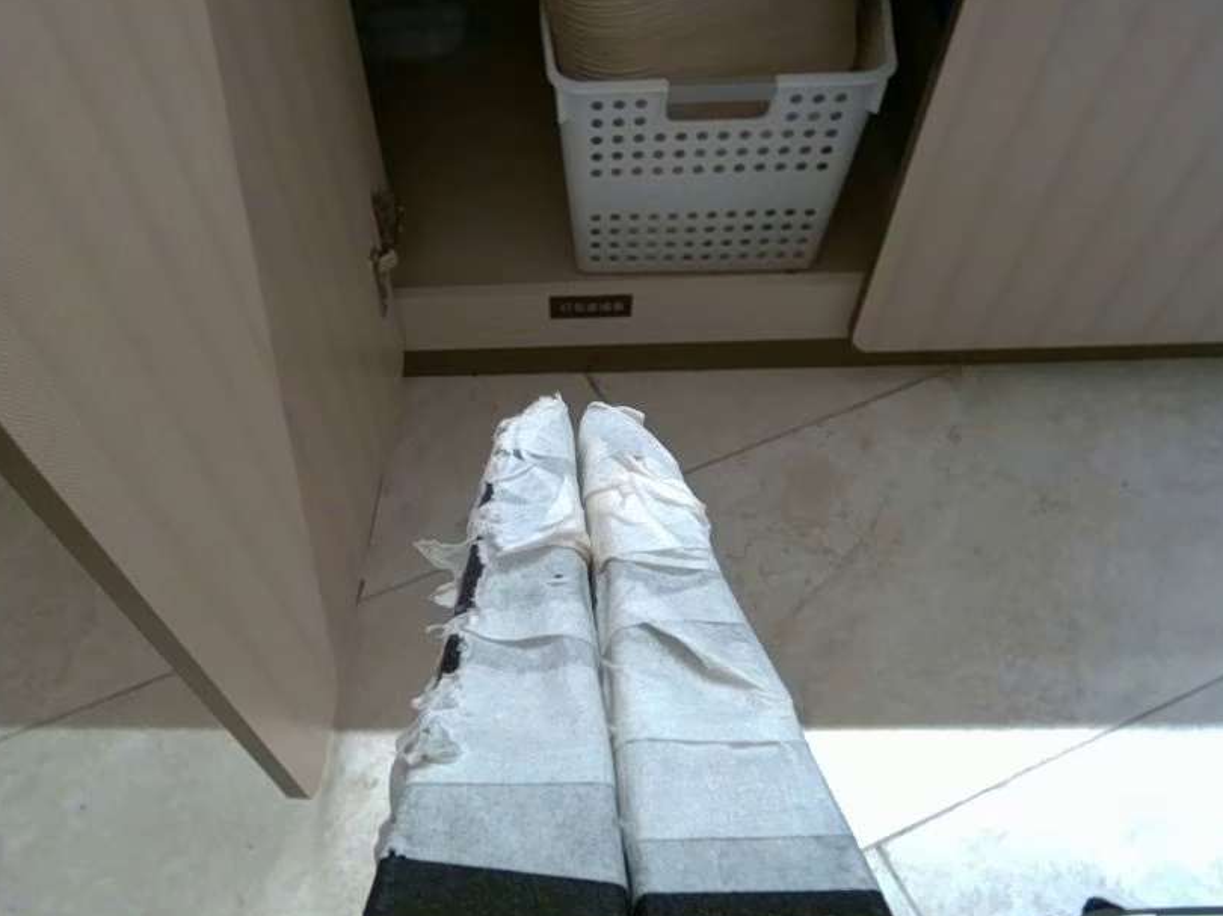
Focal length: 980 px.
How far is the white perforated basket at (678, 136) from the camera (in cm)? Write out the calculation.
Actual size ~ 24.2 cm
Edge pixels: (563, 155), (877, 105)
Apparent size = sqrt((877 - 563)**2 + (155 - 105)**2) = 318 px
Distance from the camera = focal length * actual size / apparent size = 980 * 24.2 / 318 = 74.6 cm
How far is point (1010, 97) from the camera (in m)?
0.65
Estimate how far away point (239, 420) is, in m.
0.51
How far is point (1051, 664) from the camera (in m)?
0.75
